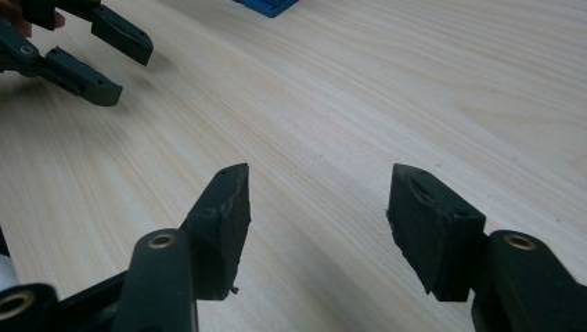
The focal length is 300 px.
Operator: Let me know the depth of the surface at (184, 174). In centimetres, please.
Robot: The surface at (184, 174) sits about 18.0 centimetres away.
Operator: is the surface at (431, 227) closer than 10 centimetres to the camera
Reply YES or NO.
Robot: YES
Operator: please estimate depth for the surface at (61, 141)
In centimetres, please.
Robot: 21.2 centimetres or so.
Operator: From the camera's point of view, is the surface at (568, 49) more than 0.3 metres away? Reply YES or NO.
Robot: NO
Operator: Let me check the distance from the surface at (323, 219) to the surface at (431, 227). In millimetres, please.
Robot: The distance is about 81 millimetres.
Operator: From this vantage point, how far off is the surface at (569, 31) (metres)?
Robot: Approximately 0.197 metres.
